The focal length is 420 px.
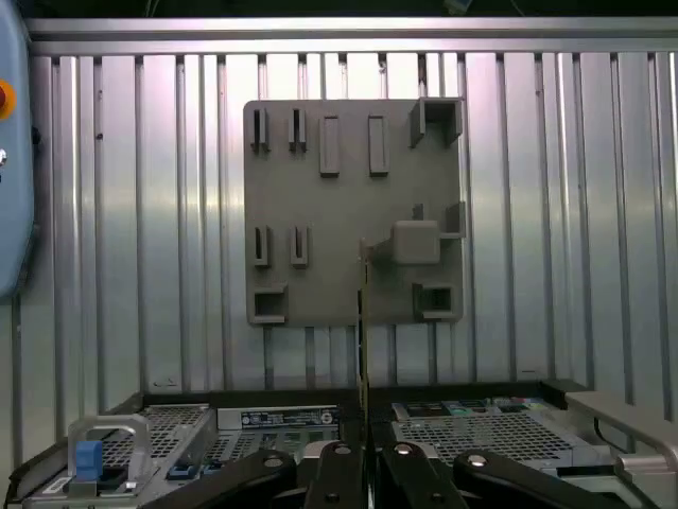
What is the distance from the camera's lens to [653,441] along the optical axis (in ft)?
0.850

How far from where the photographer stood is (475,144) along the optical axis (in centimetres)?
41.8

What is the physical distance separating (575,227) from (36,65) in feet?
1.811

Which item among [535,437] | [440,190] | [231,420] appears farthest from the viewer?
[440,190]

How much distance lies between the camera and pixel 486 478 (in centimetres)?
10.0

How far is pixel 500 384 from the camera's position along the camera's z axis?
39.2 cm

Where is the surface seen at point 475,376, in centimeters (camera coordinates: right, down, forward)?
(13.4, 12.0, 40.8)

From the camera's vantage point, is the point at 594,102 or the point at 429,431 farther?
the point at 594,102

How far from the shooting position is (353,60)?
16.41 inches

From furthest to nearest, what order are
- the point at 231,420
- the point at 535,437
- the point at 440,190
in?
the point at 440,190 → the point at 231,420 → the point at 535,437

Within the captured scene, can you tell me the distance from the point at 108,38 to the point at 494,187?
16.07 inches

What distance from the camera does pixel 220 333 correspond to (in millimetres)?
401

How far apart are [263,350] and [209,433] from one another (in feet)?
0.283

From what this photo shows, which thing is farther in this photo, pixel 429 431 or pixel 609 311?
pixel 609 311

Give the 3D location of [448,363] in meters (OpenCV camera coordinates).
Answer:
(0.107, 0.106, 0.407)

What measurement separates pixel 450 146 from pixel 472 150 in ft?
0.085

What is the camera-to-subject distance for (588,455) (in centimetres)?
25.6

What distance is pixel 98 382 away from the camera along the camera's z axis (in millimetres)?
396

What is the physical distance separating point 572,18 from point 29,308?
60.9 centimetres

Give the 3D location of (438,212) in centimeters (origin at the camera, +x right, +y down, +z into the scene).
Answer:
(9.6, -4.0, 40.6)

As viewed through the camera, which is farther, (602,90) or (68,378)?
(602,90)

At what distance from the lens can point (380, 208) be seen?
404mm

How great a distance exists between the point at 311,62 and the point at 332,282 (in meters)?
0.219
